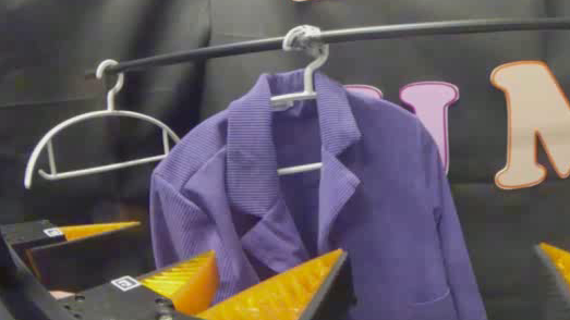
the surface at column 537, row 35 observed depth: 53.0 cm
lens-to-surface at column 146, row 167 distance: 83.8 cm
camera depth of the surface at column 170, row 80: 81.8 cm
est. distance the surface at column 449, row 211 to the surface at column 170, row 80: 70.0 cm
